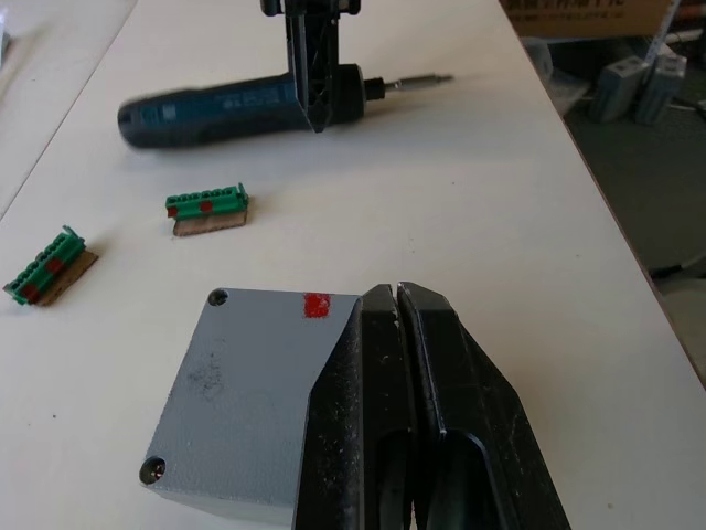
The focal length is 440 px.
Query: depth of the lid seen at column 248, row 381
Measure in mm.
Result: 142
Query: depth of the spot at column 320, row 407
Measure in mm.
Result: 62
Query: depth of the spot at column 32, row 53
Measure in mm.
Result: 405
Query: depth of the spot at column 45, row 119
Measure in mm.
Result: 337
Query: depth of the spot at column 54, row 272
Measure in mm.
Result: 242
Query: depth of the spot at column 450, row 89
Measure in mm.
Result: 315
Query: Camera distance of the spot at column 149, row 145 (mm)?
Result: 292
Query: Camera distance of the spot at column 639, row 81 (mm)?
Result: 1143
